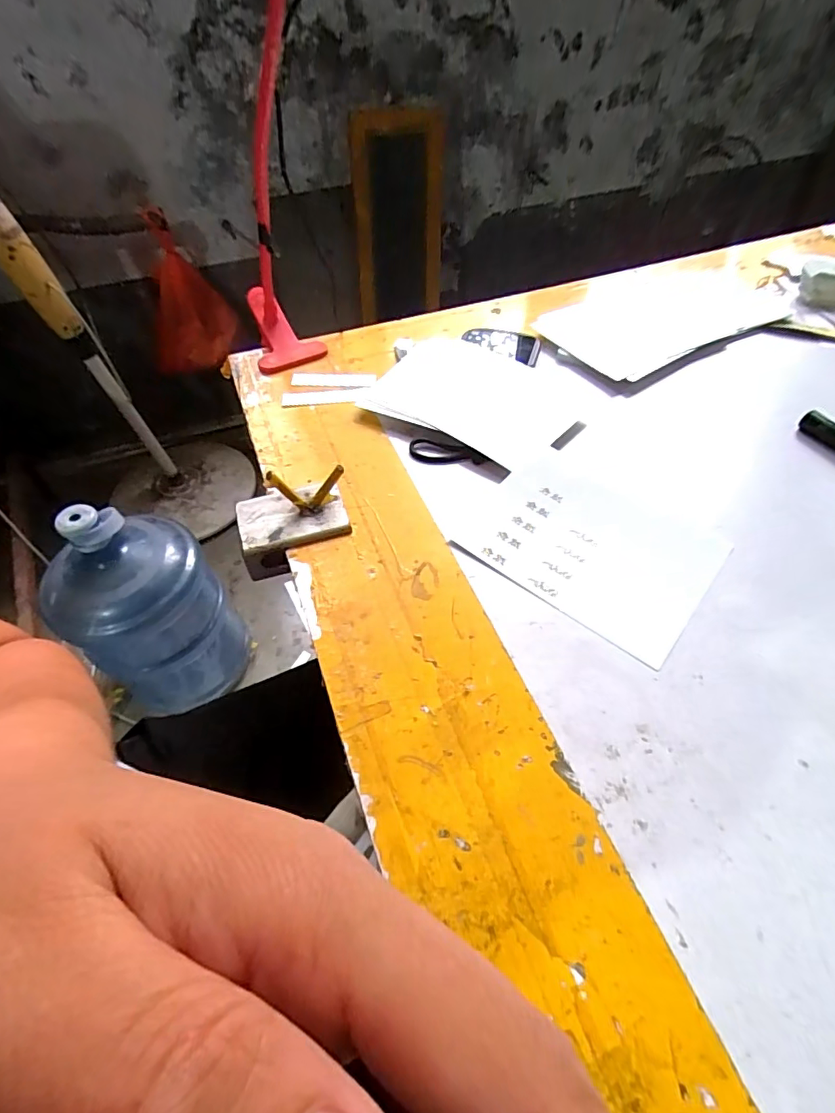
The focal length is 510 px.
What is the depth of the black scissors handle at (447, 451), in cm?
43.3
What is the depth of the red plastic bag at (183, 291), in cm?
129.7
